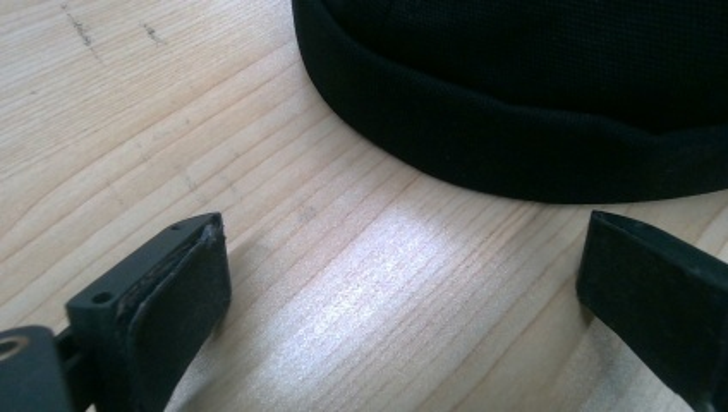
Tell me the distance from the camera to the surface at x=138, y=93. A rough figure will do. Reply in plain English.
The surface at x=138, y=93 sits about 13 cm away.
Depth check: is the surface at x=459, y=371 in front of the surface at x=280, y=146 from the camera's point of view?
Yep
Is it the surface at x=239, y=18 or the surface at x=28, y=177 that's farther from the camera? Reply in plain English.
It would be the surface at x=239, y=18.
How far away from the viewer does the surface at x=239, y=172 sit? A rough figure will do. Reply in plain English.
12 cm, roughly.
